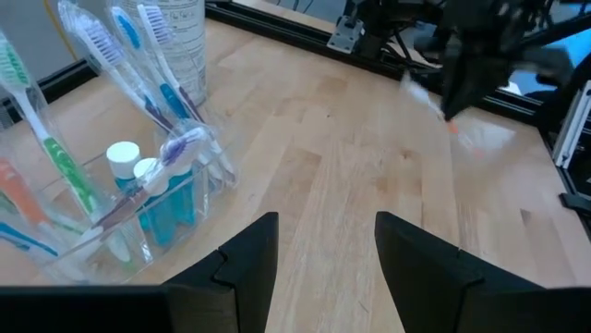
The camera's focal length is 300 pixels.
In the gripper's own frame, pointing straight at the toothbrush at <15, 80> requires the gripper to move up.
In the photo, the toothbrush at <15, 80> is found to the left of the gripper.
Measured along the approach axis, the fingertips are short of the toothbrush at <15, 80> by 10 centimeters.
